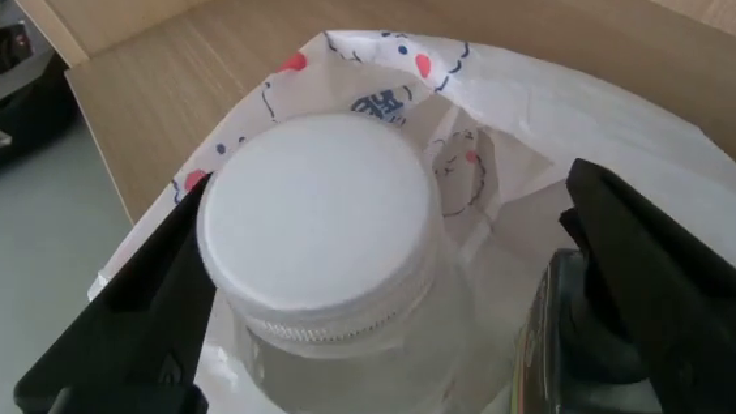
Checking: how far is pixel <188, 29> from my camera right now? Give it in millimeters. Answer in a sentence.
The estimated depth of pixel <188, 29> from the camera is 436 mm.

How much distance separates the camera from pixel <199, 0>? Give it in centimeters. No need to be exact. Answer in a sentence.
Looking through the camera, pixel <199, 0> is about 46 cm away.

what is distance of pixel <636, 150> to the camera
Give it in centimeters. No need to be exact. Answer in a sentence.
In this image, the depth of pixel <636, 150> is roughly 18 cm.

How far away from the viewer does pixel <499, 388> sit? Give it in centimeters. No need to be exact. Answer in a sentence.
From the viewpoint of this photo, pixel <499, 388> is 21 cm away.

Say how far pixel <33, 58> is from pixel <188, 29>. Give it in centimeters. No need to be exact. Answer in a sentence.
Measured point to point, pixel <33, 58> and pixel <188, 29> are 122 cm apart.

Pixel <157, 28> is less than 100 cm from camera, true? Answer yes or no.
Yes

